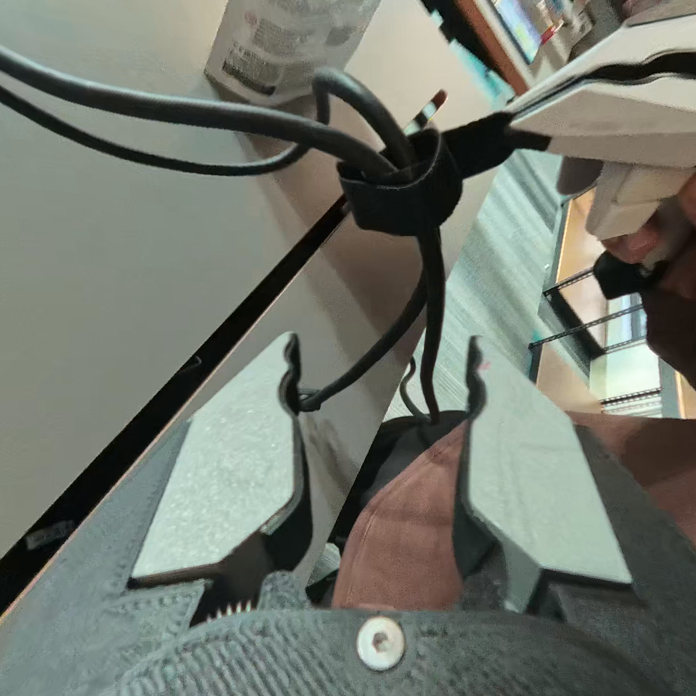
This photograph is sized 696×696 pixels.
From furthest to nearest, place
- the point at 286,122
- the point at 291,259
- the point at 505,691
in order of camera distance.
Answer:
the point at 291,259 > the point at 286,122 > the point at 505,691

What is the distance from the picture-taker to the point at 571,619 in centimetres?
5.0

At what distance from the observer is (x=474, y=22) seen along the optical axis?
0.877 meters

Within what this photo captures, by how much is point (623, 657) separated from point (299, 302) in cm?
36.2

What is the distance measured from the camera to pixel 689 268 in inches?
7.63

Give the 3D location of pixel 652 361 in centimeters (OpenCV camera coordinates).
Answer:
(177.2, 8.3, 207.4)

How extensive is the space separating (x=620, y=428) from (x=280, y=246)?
0.333 meters

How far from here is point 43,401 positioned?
255 mm

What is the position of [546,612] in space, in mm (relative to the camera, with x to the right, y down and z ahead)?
(32, 43, 57)

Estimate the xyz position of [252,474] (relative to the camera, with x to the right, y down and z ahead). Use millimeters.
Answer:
(-19, 26, 79)

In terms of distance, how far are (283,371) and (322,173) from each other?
0.412 m

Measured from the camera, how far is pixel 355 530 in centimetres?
29.2

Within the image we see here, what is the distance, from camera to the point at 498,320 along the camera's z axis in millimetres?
1918

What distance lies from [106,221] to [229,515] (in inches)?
12.29

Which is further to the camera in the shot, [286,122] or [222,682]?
[286,122]

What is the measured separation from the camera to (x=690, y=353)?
0.786 feet

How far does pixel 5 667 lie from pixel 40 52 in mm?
420

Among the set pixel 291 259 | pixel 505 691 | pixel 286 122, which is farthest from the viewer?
pixel 291 259

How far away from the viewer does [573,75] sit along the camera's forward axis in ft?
0.401

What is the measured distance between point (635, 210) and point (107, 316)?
316mm

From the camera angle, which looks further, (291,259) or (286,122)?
(291,259)

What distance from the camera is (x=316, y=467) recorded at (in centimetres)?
33.7

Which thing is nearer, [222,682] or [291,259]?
[222,682]
